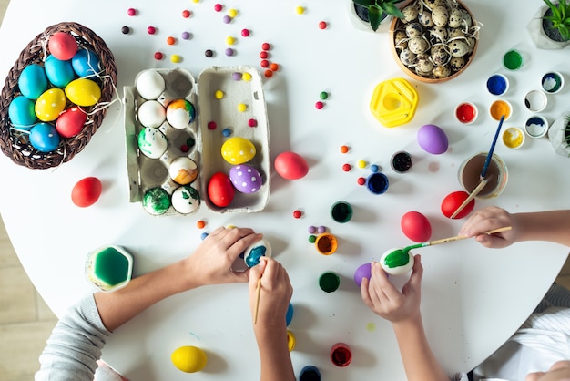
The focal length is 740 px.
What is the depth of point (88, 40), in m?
1.155
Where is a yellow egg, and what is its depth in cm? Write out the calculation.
Position in the image: (83, 92)
Edges: (66, 88), (100, 95)
Span in pixels = √((100 − 66)² + (95 − 88)²) = 35 px
Real span ≈ 5.5 cm
Distance = focal length × real span / span in pixels = 740 × 5.5 / 35 = 116.3 cm
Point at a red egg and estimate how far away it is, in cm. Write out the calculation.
Position in the image: (220, 190)
Edges: (217, 172), (223, 207)
Span in pixels = √((223 − 217)² + (207 − 172)²) = 36 px
Real span ≈ 5.7 cm
Distance = focal length × real span / span in pixels = 740 × 5.7 / 36 = 117.2 cm
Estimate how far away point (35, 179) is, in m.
1.210
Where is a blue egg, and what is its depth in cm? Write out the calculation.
Position in the image: (33, 81)
Edges: (30, 98), (35, 64)
Span in pixels = √((35 − 30)² + (98 − 64)²) = 34 px
Real span ≈ 5.4 cm
Distance = focal length × real span / span in pixels = 740 × 5.4 / 34 = 117.5 cm
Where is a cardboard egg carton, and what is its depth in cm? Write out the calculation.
Position in the image: (202, 133)
Edges: (129, 177), (264, 98)
Span in pixels = √((264 − 129)² + (177 − 98)²) = 156 px
Real span ≈ 25.7 cm
Distance = focal length × real span / span in pixels = 740 × 25.7 / 156 = 121.9 cm
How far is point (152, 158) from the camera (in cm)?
118.0
